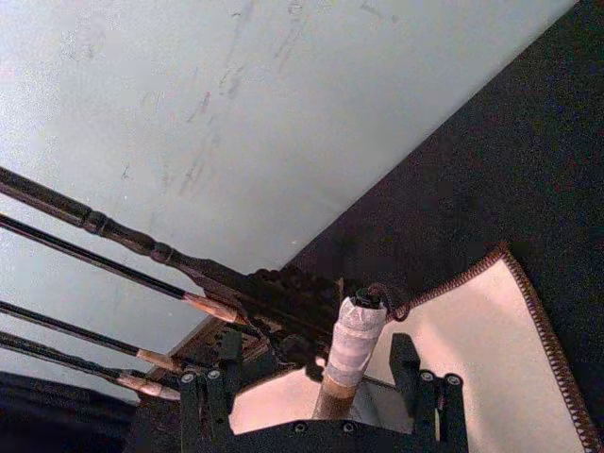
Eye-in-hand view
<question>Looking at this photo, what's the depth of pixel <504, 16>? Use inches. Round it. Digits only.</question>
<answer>10</answer>
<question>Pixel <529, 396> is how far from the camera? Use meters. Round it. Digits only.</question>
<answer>0.17</answer>
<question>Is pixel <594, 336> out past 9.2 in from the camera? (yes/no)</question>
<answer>No.</answer>
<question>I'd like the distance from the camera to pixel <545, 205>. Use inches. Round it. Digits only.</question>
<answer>8</answer>
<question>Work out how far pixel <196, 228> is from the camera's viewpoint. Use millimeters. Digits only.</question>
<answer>459</answer>
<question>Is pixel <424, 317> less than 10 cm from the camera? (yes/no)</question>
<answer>No.</answer>
